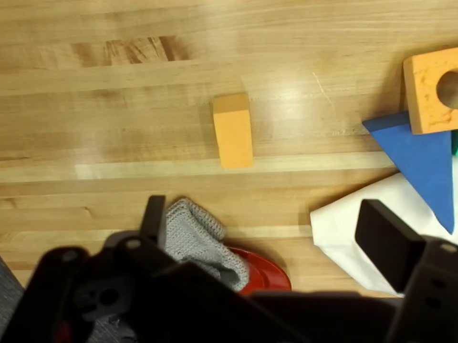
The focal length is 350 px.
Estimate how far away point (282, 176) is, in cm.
45.6
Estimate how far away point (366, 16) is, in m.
0.326
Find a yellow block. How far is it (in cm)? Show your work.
Pixel: (236, 136)
Opposite edges: (229, 94), (236, 167)
Apparent span = √((236 - 229)² + (167 - 94)²) = 73 px
Real span ≈ 8.1 cm
Distance from the camera = focal length · real span / apparent span = 350 · 8.1 / 73 = 38.8 cm
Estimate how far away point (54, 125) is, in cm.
41.7
